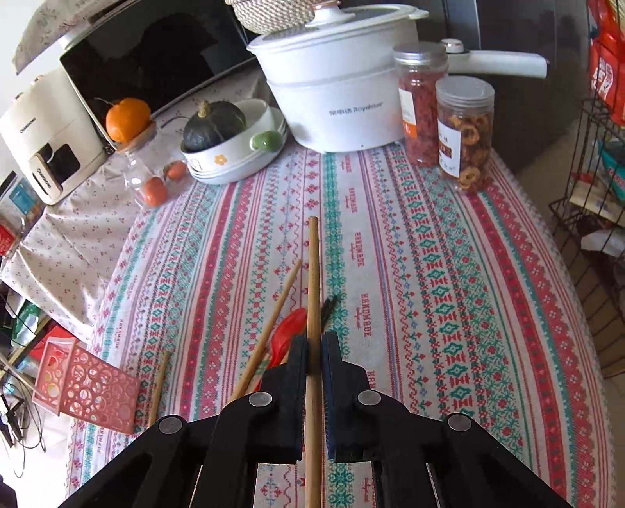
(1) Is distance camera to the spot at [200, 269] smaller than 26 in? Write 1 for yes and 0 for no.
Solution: 1
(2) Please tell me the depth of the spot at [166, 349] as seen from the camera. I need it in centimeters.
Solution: 28.0 cm from the camera.
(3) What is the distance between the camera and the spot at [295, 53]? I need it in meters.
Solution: 0.259 m.
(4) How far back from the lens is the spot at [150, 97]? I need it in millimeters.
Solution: Depth: 436 mm.
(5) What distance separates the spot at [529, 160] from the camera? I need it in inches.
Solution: 25.3 in, roughly.
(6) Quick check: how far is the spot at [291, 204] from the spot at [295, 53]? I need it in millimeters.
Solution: Looks like 187 mm.
